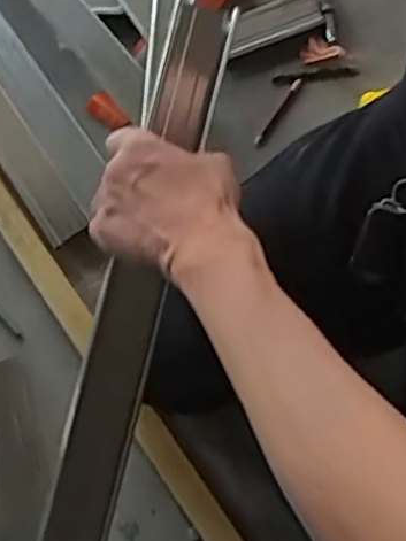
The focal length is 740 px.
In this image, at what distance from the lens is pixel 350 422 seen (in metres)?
0.399

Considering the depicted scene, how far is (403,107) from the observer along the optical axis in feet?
1.799

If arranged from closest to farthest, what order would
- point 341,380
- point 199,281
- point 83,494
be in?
point 341,380, point 199,281, point 83,494

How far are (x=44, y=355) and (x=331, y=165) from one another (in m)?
0.350

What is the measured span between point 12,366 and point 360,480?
46.0 centimetres

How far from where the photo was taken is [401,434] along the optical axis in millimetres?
389

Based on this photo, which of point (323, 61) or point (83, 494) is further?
point (323, 61)

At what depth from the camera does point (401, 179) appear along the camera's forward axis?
54.0 cm

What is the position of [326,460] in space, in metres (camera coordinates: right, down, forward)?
(0.060, 0.092, 0.386)

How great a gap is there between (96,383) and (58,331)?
22.5 centimetres

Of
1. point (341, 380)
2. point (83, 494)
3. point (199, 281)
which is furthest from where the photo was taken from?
point (83, 494)

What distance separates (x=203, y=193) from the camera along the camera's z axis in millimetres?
503

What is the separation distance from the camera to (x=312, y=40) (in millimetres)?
839

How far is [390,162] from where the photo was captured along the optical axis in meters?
0.556

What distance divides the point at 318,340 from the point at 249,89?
467 millimetres

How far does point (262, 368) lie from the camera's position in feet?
1.404

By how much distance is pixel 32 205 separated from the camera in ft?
2.594

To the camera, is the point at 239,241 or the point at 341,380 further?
the point at 239,241

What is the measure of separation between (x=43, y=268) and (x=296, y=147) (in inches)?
12.28

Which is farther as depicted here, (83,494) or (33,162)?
(33,162)

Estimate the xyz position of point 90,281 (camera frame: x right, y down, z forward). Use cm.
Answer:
(-12.1, 1.2, 79.6)

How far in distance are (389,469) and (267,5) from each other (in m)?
0.625

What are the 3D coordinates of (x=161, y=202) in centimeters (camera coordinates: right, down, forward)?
(-2.8, -4.6, 49.7)
